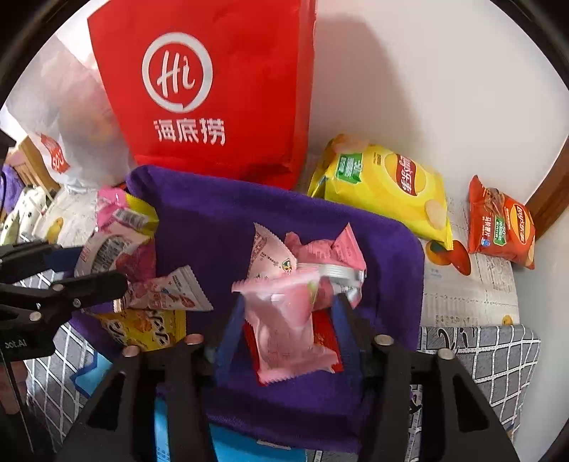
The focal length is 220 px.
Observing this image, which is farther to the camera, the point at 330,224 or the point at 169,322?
the point at 330,224

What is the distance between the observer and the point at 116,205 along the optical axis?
151 millimetres

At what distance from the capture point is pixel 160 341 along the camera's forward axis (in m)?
0.134

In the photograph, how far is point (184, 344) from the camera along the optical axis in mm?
69

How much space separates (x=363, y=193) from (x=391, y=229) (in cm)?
4.7

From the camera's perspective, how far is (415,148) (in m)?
0.260

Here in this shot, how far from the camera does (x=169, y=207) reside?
0.239 meters

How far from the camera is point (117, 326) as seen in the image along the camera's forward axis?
111 millimetres

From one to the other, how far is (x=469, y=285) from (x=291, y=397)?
0.809 ft

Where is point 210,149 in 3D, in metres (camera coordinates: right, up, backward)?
(-0.080, 0.094, -0.199)

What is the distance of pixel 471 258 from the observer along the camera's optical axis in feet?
0.745

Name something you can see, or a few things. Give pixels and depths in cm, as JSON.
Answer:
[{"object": "red packet", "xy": [325, 332], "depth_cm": 15.9}, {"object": "pale pink packet", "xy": [288, 330], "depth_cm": 12.1}, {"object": "pink-and-yellow packet", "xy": [124, 213], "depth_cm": 15.0}, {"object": "white logo", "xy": [208, 71], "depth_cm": 12.8}]

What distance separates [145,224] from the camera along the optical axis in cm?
15.6

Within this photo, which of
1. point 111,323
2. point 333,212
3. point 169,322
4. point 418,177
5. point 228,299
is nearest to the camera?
point 111,323

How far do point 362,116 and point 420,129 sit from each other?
3.35 inches

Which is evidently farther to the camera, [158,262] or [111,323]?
[158,262]

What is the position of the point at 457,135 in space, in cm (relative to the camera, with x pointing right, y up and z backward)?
(24.2, 15.3, -21.8)

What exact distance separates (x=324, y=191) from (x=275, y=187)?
0.167 feet
